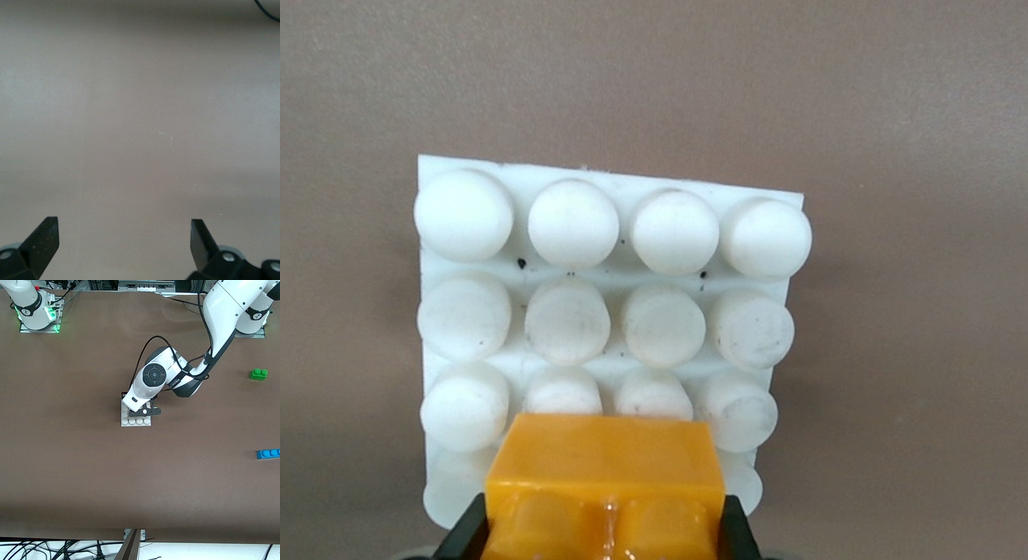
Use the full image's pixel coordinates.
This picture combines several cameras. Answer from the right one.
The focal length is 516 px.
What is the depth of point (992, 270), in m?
0.207
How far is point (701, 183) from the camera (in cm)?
17.4
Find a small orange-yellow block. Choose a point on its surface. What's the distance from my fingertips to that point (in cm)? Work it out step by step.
Where the fingertips would meet: pixel (607, 517), depth ≈ 16.4 cm
Small orange-yellow block: pixel (606, 510), depth ≈ 13.1 cm
Forward = object depth − fingertip depth = 13.1 − 16.4 = -3.3 cm
Right of the fingertips ≈ 0.2 cm
Down from the fingertips ≈ -1.4 cm
Distance = √(forward² + right² + down²) = √((-3.3)² + 0.2² + (-1.4)²) = 3.6 cm
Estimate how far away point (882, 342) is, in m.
0.210
